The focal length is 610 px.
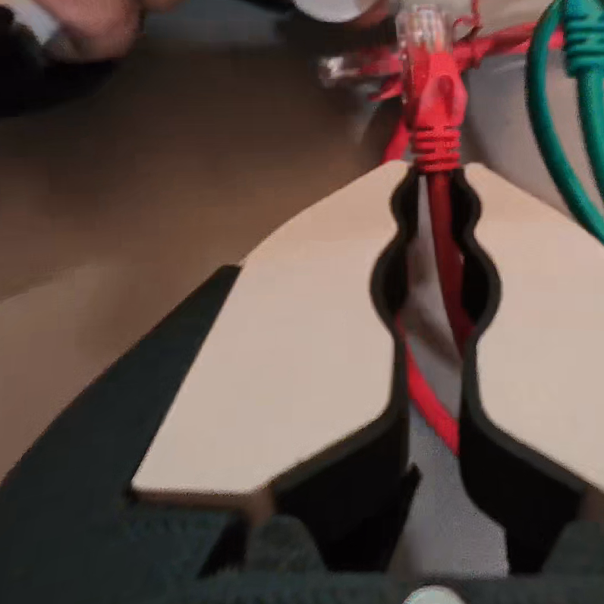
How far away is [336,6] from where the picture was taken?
0.15 metres

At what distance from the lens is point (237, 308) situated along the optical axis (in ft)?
0.31

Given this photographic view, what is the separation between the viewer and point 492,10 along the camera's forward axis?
184 mm

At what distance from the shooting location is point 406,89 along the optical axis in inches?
5.31

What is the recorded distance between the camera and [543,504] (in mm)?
70

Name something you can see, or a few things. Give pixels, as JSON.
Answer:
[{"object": "red cord", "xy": [441, 257]}]
